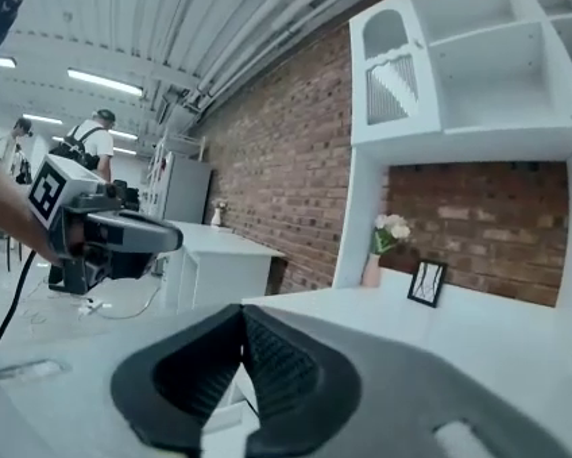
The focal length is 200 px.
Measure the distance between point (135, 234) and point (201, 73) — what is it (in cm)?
351.2

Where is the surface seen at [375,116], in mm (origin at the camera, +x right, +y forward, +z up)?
(333, 652, 383)

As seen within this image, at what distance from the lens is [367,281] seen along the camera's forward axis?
862mm

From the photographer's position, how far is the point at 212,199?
253.8 centimetres

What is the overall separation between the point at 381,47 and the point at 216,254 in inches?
48.09

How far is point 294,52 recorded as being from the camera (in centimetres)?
150.7

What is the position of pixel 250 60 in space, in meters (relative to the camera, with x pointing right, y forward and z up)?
(-0.312, 1.722, 1.794)

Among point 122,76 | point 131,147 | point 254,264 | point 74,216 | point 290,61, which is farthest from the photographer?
point 131,147

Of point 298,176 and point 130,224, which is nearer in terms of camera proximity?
point 130,224

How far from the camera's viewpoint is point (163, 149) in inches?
101.82

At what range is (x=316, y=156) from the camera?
129.7 cm

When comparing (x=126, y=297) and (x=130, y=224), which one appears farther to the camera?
(x=126, y=297)

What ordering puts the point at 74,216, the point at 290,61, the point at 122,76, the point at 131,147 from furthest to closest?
the point at 131,147 > the point at 122,76 > the point at 290,61 > the point at 74,216

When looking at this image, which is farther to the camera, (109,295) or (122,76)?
(122,76)

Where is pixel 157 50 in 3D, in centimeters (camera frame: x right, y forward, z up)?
(-170.4, 182.5, 248.0)

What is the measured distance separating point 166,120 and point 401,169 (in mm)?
4617

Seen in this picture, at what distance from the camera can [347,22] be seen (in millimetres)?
1073

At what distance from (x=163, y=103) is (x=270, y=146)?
2995 millimetres

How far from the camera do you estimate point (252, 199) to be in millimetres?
1821

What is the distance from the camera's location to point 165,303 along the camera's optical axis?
1569mm

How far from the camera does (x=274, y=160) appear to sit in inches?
63.96

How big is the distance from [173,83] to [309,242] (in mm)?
3198

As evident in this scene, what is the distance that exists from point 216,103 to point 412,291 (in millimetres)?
3519
